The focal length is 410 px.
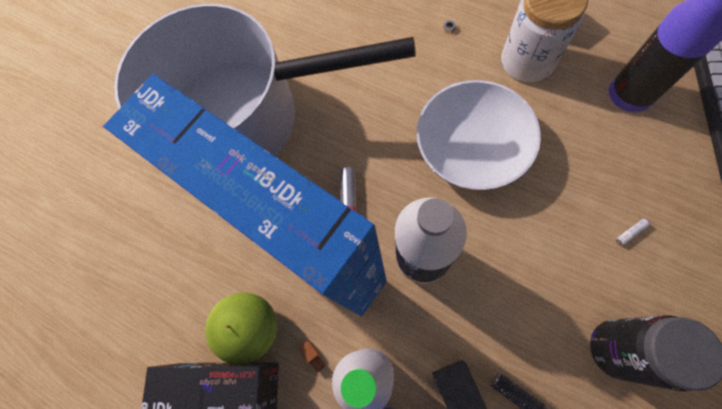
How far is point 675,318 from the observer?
36.3 centimetres

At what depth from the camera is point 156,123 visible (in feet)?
0.96

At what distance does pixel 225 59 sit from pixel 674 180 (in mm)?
642

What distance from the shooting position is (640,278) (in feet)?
1.61

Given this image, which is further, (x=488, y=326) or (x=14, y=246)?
(x=14, y=246)

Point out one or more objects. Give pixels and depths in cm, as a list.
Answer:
- bolt (515, 393): 44.3 cm
- pot (235, 68): 63.0 cm
- battery (633, 232): 49.7 cm
- bottle (428, 239): 36.6 cm

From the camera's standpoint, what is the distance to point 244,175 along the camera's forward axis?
274 mm

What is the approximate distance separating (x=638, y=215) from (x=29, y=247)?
81.2 cm

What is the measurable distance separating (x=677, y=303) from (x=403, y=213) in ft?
1.15

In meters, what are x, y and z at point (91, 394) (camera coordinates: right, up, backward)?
(-0.331, -0.232, -0.505)

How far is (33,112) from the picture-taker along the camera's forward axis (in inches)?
25.32

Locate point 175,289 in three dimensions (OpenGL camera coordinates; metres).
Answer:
(-0.241, -0.110, -0.536)

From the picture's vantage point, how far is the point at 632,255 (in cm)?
49.9

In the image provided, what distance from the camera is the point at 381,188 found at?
0.55m

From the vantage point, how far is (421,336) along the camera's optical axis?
0.49m

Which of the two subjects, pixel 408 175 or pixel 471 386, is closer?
pixel 471 386

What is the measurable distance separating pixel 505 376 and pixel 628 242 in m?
0.22

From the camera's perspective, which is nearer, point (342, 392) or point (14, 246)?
point (342, 392)
